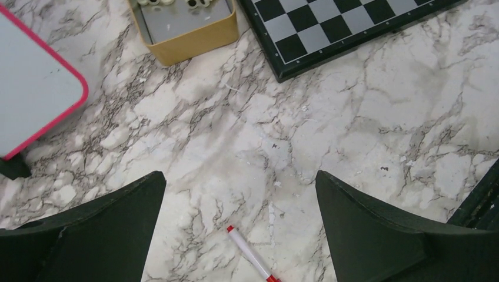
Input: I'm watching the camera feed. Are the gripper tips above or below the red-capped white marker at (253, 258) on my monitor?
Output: above
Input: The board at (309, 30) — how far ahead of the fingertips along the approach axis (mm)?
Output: 237
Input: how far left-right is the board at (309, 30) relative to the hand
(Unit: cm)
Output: right by 8.3
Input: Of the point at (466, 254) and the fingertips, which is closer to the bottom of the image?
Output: the point at (466, 254)
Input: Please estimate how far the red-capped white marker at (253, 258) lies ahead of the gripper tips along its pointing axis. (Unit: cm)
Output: 0.5
